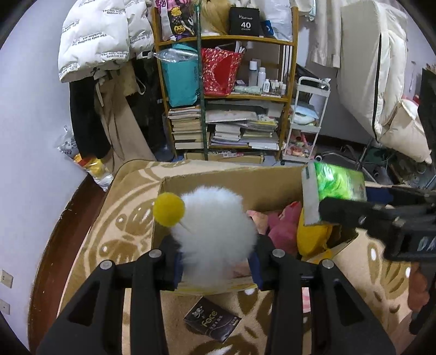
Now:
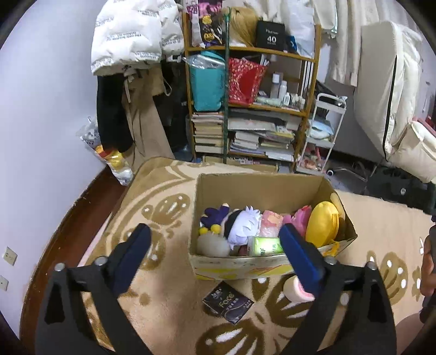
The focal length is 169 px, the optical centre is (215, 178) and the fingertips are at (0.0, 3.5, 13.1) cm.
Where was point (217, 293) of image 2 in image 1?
[199, 311]
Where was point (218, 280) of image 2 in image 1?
[198, 295]
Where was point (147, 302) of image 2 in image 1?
[128, 321]
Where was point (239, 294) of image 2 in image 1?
[224, 310]
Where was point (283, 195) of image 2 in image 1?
[265, 191]
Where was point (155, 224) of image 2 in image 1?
[129, 235]
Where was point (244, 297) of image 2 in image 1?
[229, 314]
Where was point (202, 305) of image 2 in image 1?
[184, 323]
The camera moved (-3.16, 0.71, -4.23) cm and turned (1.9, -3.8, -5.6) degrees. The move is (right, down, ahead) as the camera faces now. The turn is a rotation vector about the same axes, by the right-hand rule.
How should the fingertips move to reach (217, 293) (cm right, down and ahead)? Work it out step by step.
Match in image 1: (199, 311)
Lens distortion: too large to triangulate
Depth ≈ 20.8 cm
Right of the camera ≈ 0.4 cm
Down from the camera ≈ 17.1 cm
From the fingertips = (right, down, depth) − fingertips = (0.4, 17.1, 20.8) − (0.0, 3.5, 13.1) = (0.4, 13.6, 7.7) cm
Between the fingers? no
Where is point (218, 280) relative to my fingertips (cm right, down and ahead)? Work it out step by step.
Match in image 1: (198, 295)
Lens distortion: too large to triangulate
Depth ≈ 23.8 cm
Right of the camera ≈ 0.5 cm
Down from the camera ≈ 16.6 cm
From the fingertips = (right, down, depth) − fingertips = (0.5, 16.6, 23.8) − (0.0, 3.5, 13.1) = (0.5, 13.1, 10.7) cm
Between the fingers? no
